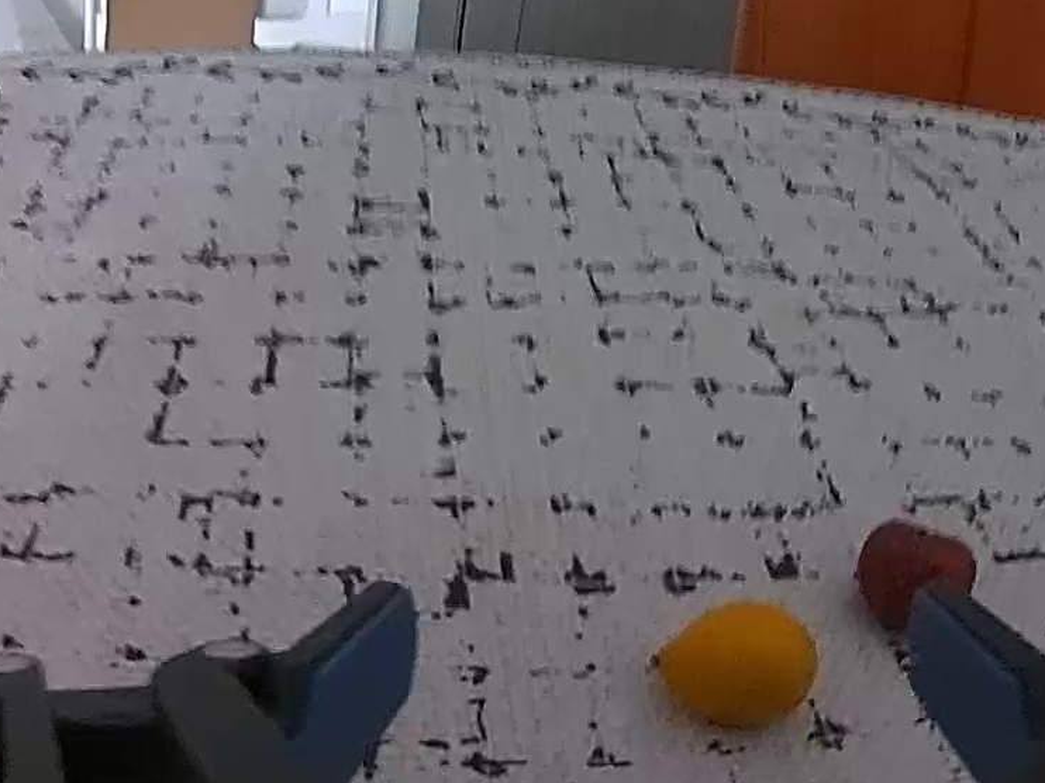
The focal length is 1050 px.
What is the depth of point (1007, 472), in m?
0.271
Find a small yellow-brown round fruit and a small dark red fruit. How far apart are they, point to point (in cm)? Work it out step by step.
Small yellow-brown round fruit: pixel (745, 666), depth ≈ 18.7 cm
Small dark red fruit: pixel (902, 558), depth ≈ 21.5 cm
Difference in the image plane ≈ 3.8 cm
Depth difference = 21.5 - 18.7 = 2.8 cm
Distance = sqrt(difference in the image plane^2 + depth difference^2) = sqrt(3.8^2 + 2.8^2) = 4.7 cm
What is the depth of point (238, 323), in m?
0.259
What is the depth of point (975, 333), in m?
0.326
